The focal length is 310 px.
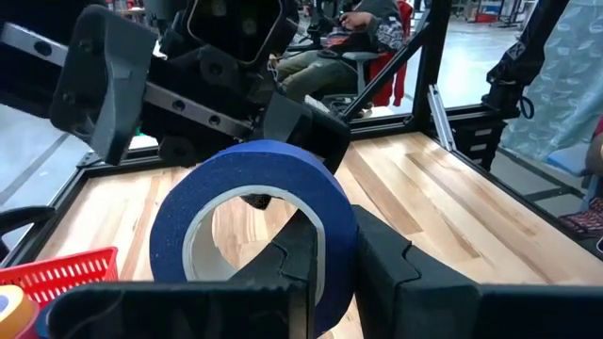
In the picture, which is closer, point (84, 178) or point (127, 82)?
point (127, 82)

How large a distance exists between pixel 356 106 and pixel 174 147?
56.4cm

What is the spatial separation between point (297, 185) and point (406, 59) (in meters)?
0.670

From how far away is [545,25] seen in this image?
684 mm

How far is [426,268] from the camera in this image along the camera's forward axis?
0.209 ft

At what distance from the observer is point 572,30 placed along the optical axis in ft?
5.895

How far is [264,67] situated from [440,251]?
0.348 m

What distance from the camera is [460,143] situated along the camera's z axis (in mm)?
807

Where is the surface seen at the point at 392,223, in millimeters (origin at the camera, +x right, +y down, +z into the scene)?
(135, 78, 464)

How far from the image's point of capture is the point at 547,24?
68.2 cm

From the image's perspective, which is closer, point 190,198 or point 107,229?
point 190,198

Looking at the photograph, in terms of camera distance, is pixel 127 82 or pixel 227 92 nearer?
pixel 127 82

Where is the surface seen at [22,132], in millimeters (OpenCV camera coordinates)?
(-2684, -383, 2878)

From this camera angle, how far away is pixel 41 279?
342 millimetres

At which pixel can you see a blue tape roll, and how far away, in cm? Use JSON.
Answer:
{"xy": [252, 221], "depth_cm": 47.7}

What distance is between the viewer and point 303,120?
0.582 feet

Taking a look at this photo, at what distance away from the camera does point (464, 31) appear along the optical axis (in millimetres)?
4612

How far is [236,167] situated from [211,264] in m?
0.041
